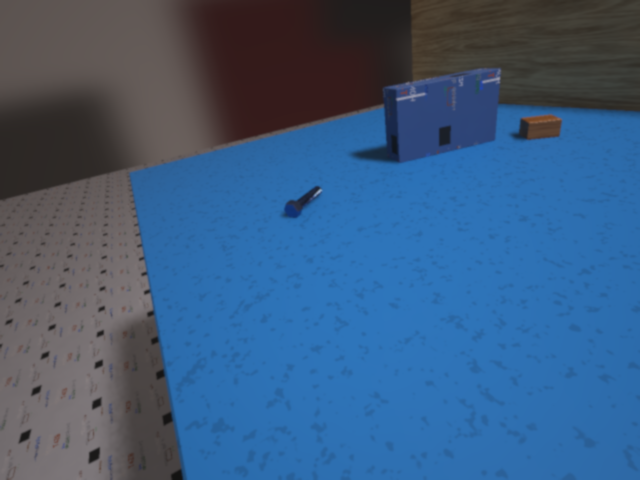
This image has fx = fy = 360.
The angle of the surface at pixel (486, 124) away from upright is 0°.
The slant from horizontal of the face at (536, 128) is 90°.
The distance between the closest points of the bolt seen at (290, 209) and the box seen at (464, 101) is 6.0 inches.
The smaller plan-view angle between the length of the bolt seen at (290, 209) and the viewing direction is 34°.
